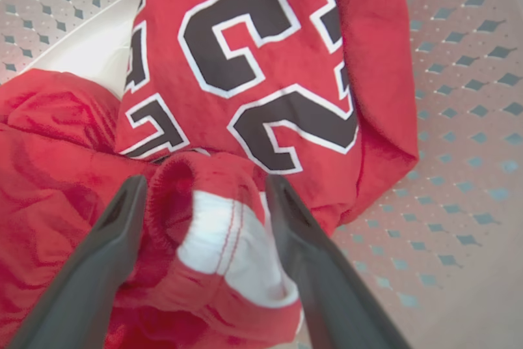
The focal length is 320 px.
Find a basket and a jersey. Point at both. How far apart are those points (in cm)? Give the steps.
Basket: at (484, 165), depth ~ 14.1 cm
Jersey: at (268, 54), depth ~ 12.7 cm
Difference in the image plane ~ 11.0 cm
Depth difference = 14.1 - 12.7 = 1.4 cm
Straight-line distance = sqrt(difference in the image plane**2 + depth difference**2) = sqrt(11.0**2 + 1.4**2) = 11.1 cm
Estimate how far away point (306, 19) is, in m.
0.123
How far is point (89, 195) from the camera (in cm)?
14.8
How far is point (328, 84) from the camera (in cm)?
13.1
